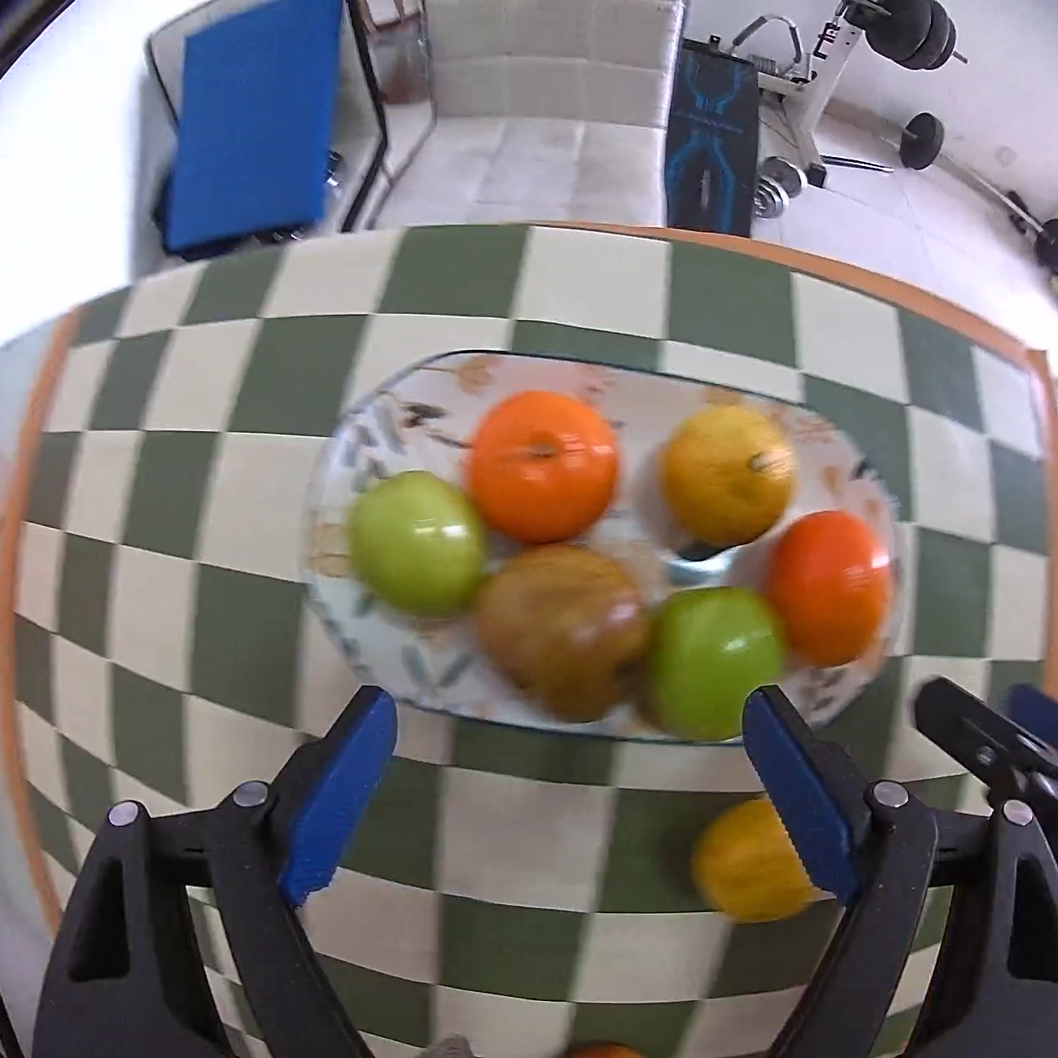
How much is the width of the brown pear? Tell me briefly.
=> The width of the brown pear is 0.061 metres.
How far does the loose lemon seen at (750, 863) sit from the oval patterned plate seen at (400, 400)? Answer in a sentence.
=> Going straight from the oval patterned plate to the loose lemon covers 0.250 metres.
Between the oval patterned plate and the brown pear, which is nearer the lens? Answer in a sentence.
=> Between the brown pear and the oval patterned plate, the one that comes first in depth is the brown pear.
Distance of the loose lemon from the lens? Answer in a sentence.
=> The loose lemon has a depth from the camera of 0.164 metres.
